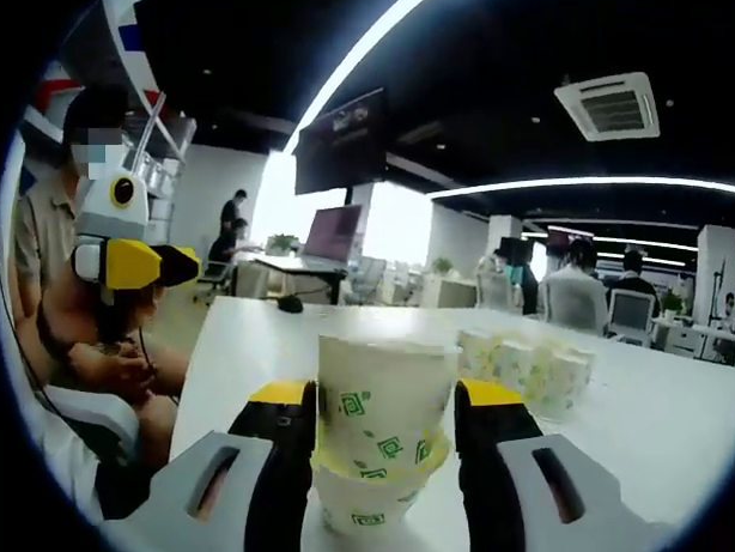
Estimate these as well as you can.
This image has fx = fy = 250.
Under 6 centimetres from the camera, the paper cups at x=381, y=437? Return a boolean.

False

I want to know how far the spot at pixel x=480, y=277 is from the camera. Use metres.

~2.194 metres

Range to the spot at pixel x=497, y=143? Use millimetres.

~3057 millimetres

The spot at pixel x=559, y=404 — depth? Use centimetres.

~22.4 centimetres

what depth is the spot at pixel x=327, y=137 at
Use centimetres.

~98.1 centimetres

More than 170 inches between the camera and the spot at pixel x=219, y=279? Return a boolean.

False

